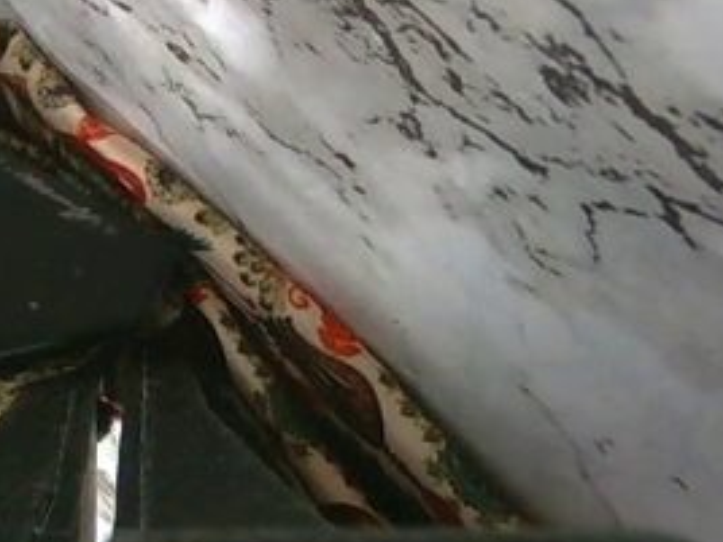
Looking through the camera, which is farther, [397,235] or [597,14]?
[397,235]

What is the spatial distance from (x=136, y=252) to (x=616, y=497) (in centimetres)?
5.5

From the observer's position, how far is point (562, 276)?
88mm

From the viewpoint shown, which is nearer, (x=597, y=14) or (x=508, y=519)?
(x=597, y=14)

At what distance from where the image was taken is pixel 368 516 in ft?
0.387

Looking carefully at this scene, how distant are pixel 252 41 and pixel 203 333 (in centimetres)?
4.1

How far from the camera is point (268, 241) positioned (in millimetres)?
117

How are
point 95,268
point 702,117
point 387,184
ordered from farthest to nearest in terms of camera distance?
point 95,268 → point 387,184 → point 702,117

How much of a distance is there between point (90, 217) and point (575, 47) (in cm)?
6.5

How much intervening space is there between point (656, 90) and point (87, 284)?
2.63 inches

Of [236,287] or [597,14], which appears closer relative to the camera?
[597,14]

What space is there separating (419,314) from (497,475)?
0.069 ft

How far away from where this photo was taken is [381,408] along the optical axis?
11.4 centimetres

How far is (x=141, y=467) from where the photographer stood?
9.0cm

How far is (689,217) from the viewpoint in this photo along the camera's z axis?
0.247ft

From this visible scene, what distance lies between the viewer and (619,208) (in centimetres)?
7.9

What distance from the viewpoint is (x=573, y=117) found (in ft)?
0.250

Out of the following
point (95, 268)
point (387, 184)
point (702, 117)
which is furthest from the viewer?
point (95, 268)

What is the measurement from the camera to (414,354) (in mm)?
111

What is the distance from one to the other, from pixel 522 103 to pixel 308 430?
54mm

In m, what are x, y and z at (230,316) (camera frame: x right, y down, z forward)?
(-0.015, 0.005, 0.123)

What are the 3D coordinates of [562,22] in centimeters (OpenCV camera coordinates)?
(1.3, -1.6, 7.2)

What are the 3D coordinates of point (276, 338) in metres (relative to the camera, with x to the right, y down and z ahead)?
(-0.010, 0.008, 0.120)
